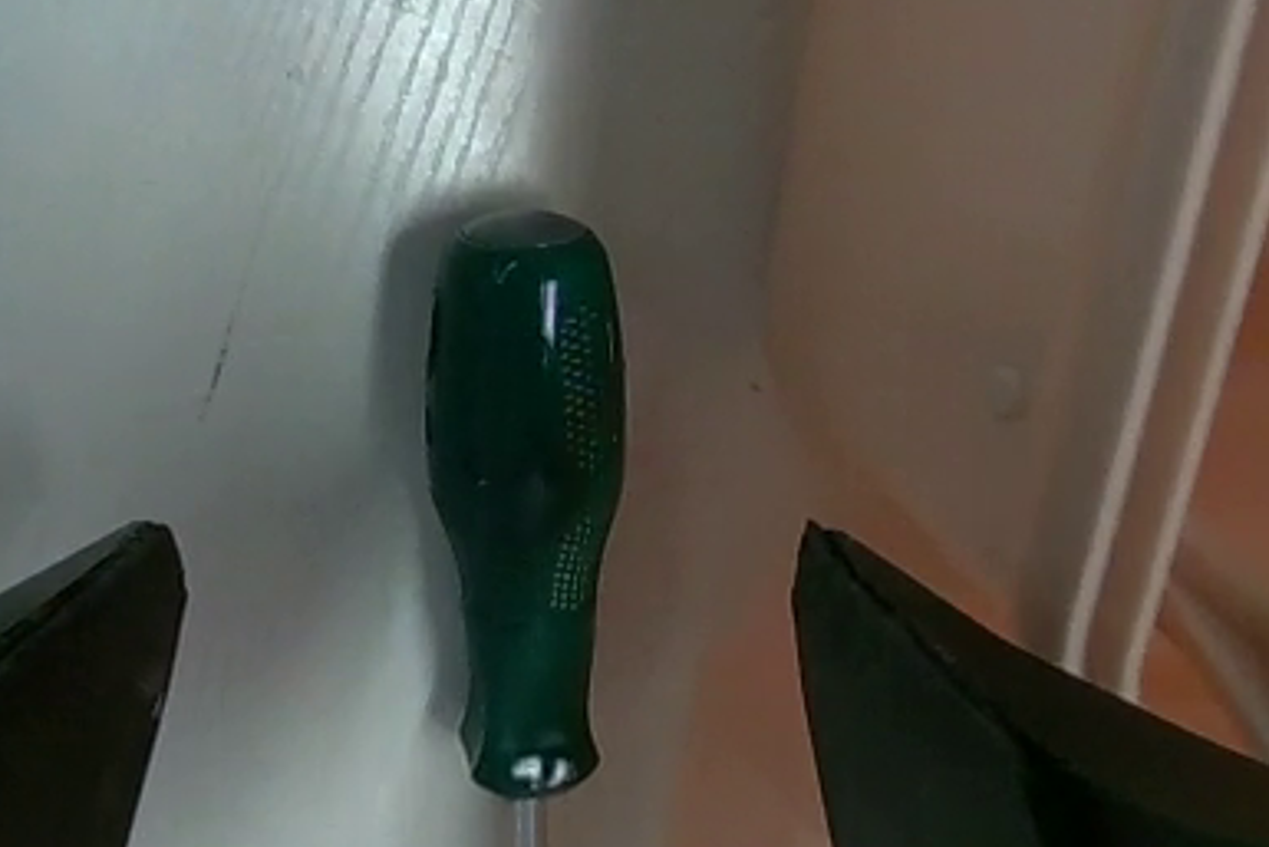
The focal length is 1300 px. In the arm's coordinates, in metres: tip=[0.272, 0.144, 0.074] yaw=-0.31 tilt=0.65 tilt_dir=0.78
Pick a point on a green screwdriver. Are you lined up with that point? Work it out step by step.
Green screwdriver: at (525, 347)
Going straight down, the gripper lands at: (364, 387)
Offset right in the picture ≈ 0.018 m
Offset up in the picture ≈ 0.012 m
Picture right, in the arm's axes = (cos(yaw), sin(yaw)) = (cos(-0.31), sin(-0.31)) = (0.952, -0.305)
Picture up, in the arm's axes = (-sin(yaw), cos(yaw)) = (0.305, 0.952)
Move = offset right × picture right + offset up × picture up = 0.018 × (0.952, -0.305) + 0.012 × (0.305, 0.952) = (0.021, 0.006) m
Target = tip + move = (0.272, 0.144) + (0.021, 0.006) = (0.293, 0.150) m
Distance to move = √(0.021² + 0.006²) = 0.022 m
Lined up (within 0.02 m)? 0.022 ≥ 0.02, so no
